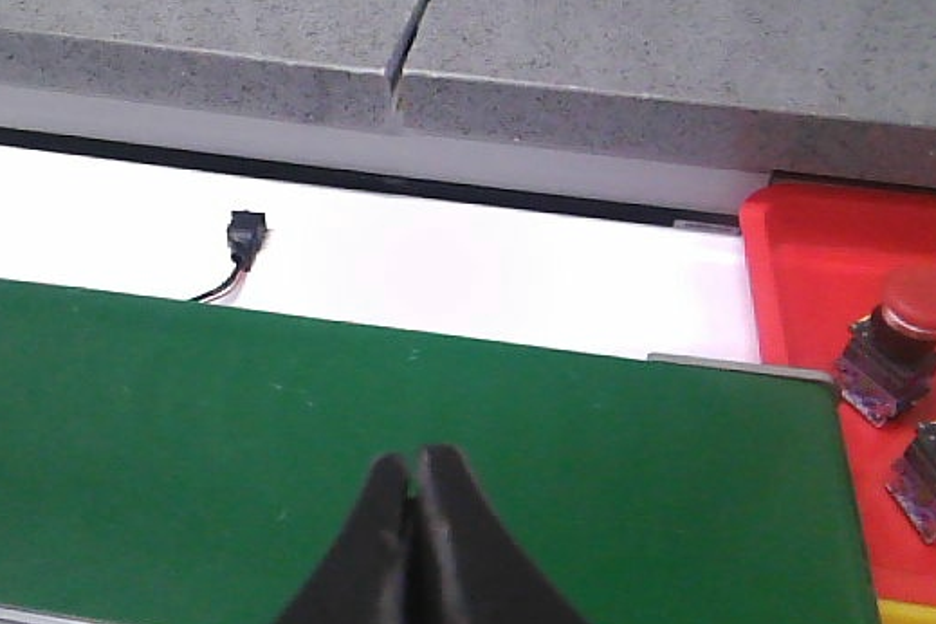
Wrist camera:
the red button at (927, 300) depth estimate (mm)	393
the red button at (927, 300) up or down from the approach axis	down
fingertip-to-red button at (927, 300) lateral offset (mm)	right 223
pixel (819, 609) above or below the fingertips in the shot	below
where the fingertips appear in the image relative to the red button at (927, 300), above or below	below
